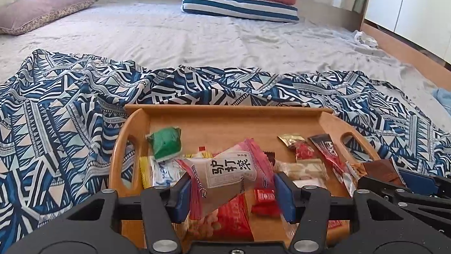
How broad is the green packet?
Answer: roughly 3.6 centimetres
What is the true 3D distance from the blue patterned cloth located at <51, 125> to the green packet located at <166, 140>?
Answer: roughly 21.6 centimetres
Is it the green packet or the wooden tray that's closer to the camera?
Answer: the green packet
